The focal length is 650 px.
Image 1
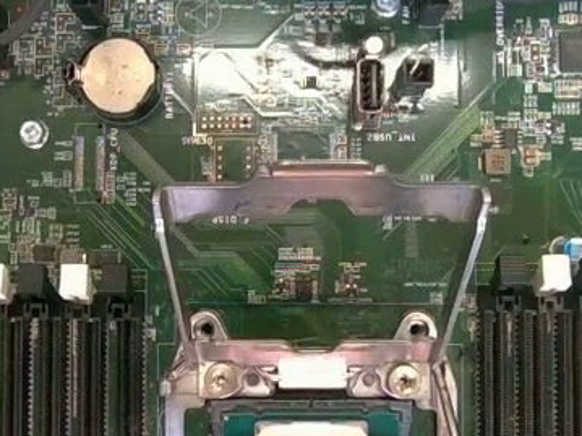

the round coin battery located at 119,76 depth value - 6.6 inches.
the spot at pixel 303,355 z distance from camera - 6.4 inches.
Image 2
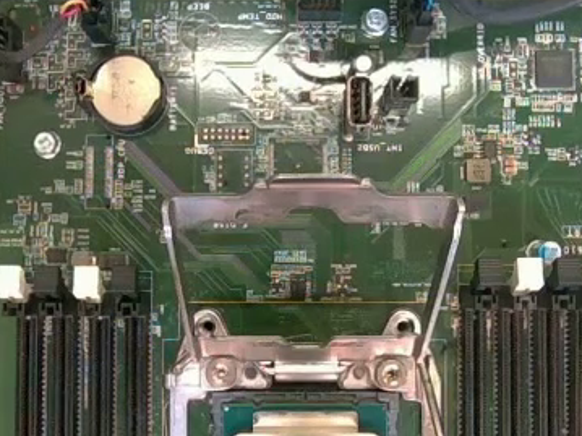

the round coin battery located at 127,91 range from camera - 7.2 inches.
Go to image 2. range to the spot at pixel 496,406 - 7.0 inches.
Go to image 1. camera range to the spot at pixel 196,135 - 6.8 inches.
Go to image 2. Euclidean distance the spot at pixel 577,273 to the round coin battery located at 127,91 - 5.1 inches.
